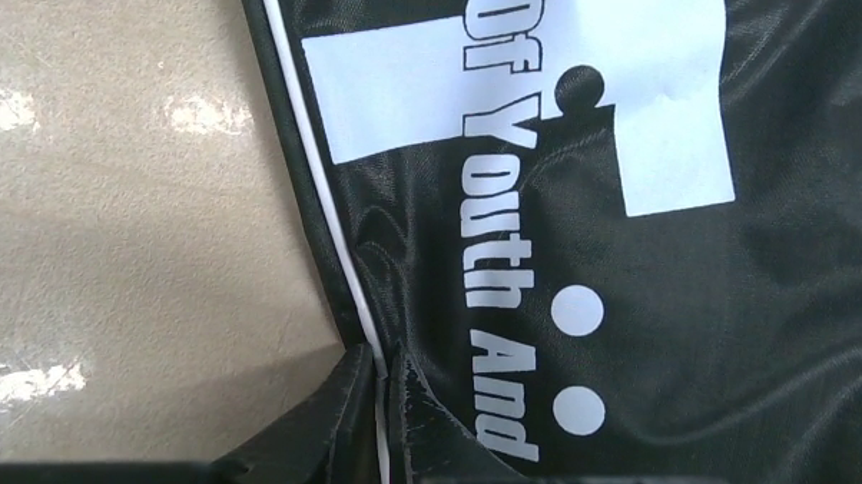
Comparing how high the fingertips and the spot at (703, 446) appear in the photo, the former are higher.
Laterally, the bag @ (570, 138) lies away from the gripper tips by 0.048 m right.
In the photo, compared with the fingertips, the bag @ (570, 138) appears higher.
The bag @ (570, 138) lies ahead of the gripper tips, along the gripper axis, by 0.038 m.
